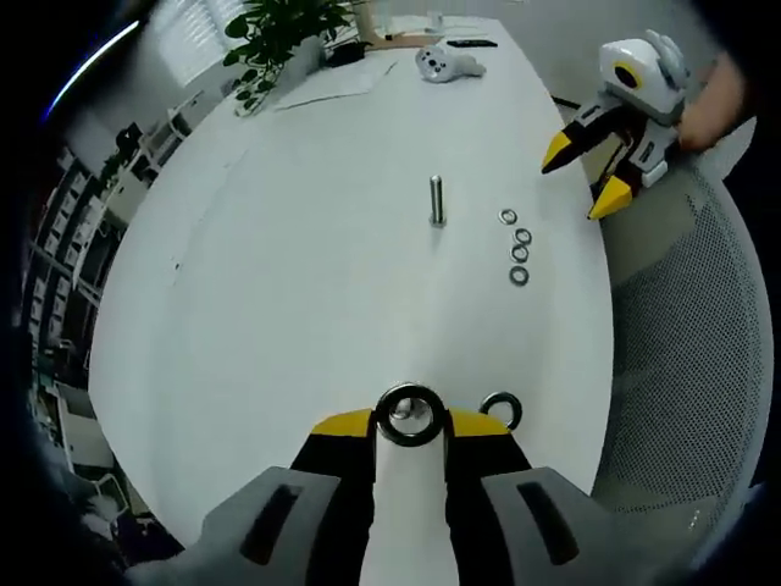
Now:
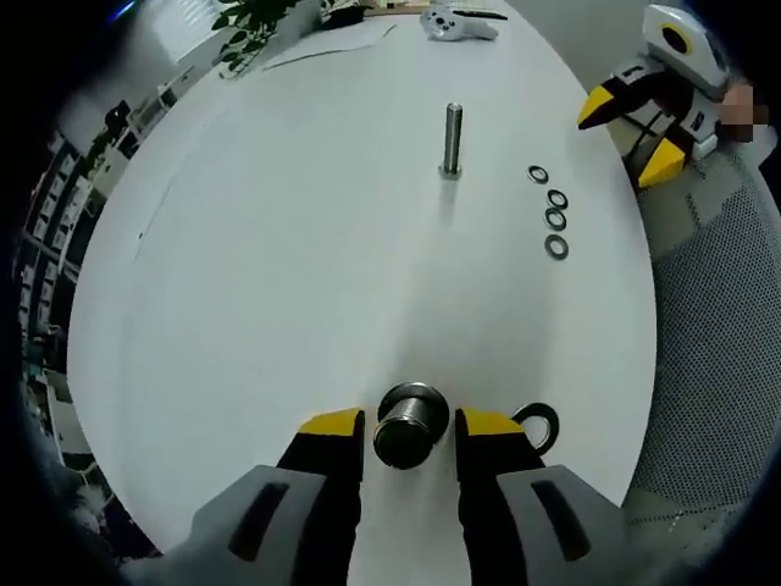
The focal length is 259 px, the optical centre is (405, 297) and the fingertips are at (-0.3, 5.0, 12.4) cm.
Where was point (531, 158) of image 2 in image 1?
[503, 202]
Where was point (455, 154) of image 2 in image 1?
[440, 210]
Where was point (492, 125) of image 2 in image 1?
[472, 174]
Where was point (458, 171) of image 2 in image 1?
[443, 221]
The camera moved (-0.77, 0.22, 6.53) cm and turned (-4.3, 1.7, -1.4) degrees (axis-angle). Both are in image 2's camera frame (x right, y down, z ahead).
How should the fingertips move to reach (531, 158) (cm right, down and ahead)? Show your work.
Match in image 1: (503, 202)
Lens distortion: too large to triangulate
Estimated depth ≈ 18.1 cm
Right of the camera ≈ 10.9 cm
Down from the camera ≈ -12.0 cm
From the fingertips = (right, down, depth) - fingertips = (10.9, -12.0, 18.1) - (-0.3, 5.0, 12.4) = (11.2, -17.0, 5.7) cm
Between the fingers? no
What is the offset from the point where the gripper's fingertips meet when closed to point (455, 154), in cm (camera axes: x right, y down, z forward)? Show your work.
Match in image 1: (440, 210)
Lens distortion: too large to triangulate
Estimated depth ≈ 15.9 cm
Right of the camera ≈ 3.5 cm
Down from the camera ≈ -10.0 cm
From the fingertips = (right, down, depth) - fingertips = (3.5, -10.0, 15.9) - (-0.3, 5.0, 12.4) = (3.8, -15.0, 3.5) cm
Between the fingers? no
